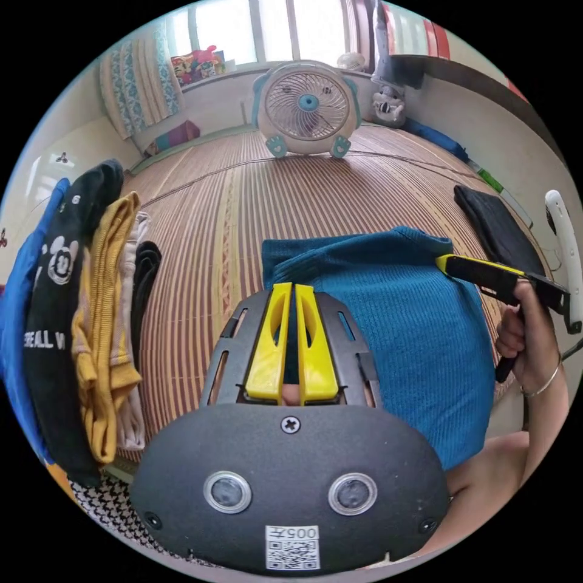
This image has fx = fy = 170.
Give the depth of the spot at pixel (299, 159) relative to the camera. Report lengths in mm.
=> 441
How far are the spot at pixel (176, 170) and the spot at pixel (299, 159) from each other? Report lengths in mm.
=> 591
Please verify whether the lens is less than 1000 millimeters from the spot at pixel (176, 170).
=> Yep
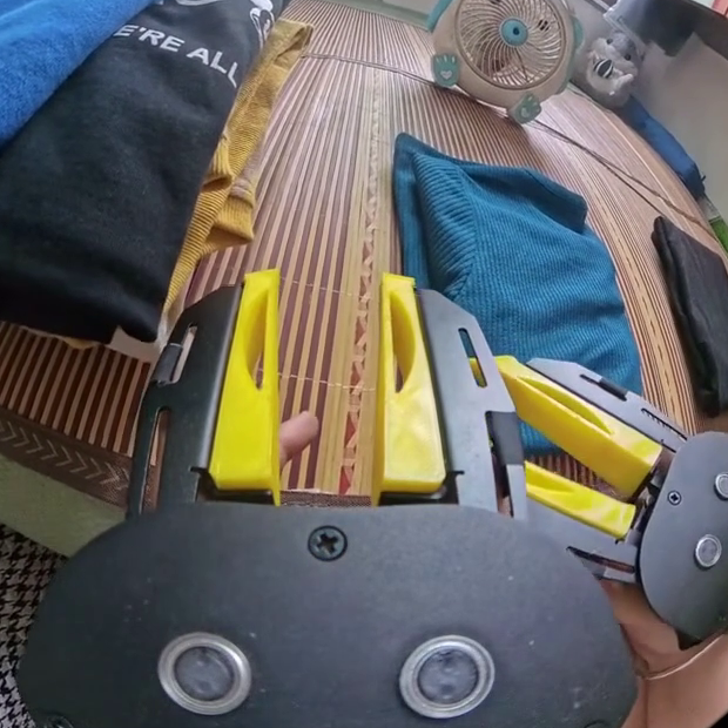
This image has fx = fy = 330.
Give the depth of the spot at pixel (115, 215) relative to the camera. Report lengths in mm.
=> 80
How far are the spot at pixel (479, 25) and the spot at pixel (115, 215) from each other? Report lengths in mm.
=> 763
Please verify whether the lens is less than 200 millimeters from the spot at pixel (447, 142).
=> Nope
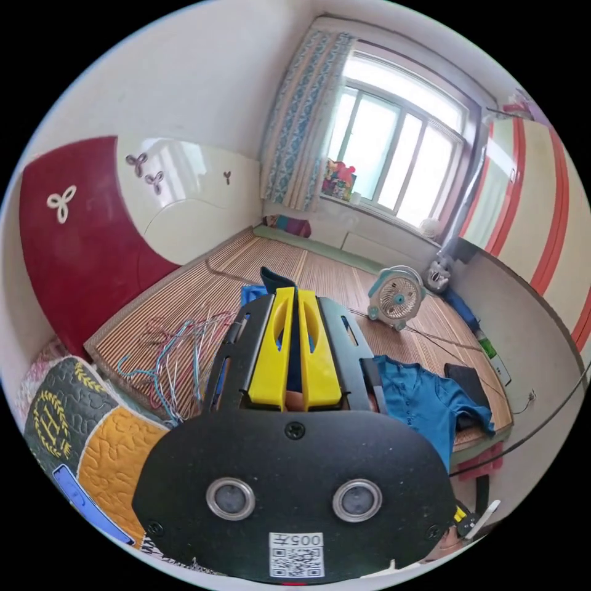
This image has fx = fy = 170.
Give the depth of the spot at pixel (386, 319) relative to the camera. Report lengths in mm.
=> 997
How far are the spot at pixel (290, 192) and the spot at pixel (417, 358) from each other? Report lengths in mm.
=> 1862
Please verify whether the lens is less than 600 millimeters from the spot at pixel (417, 358).
=> Nope
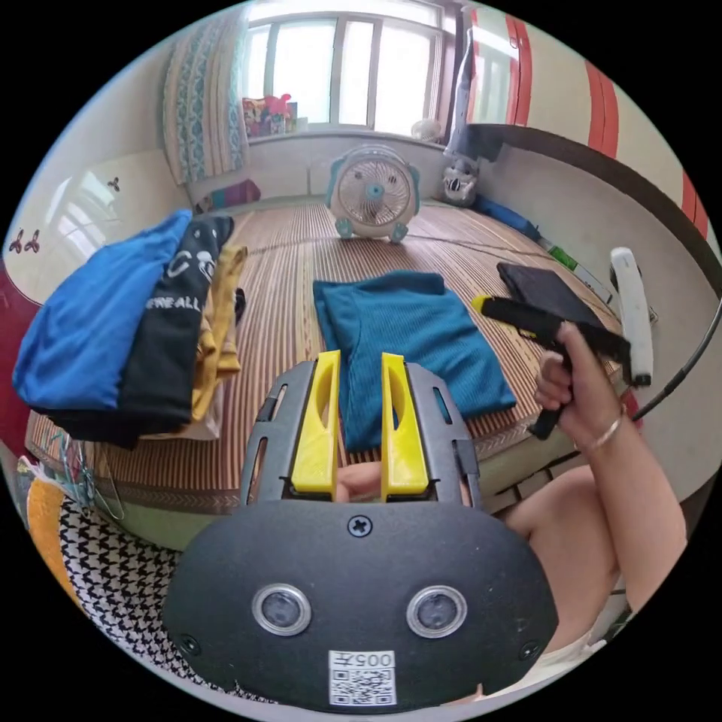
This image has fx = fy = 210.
Give the depth of the spot at pixel (201, 401) relative to the camera. Report lengths in mm.
=> 213
How far are the spot at pixel (201, 401) and the spot at pixel (220, 332) from each other? Report lengths in mm.
=> 114
Please verify whether the lens is less than 400 millimeters from the spot at pixel (220, 332).
=> Yep
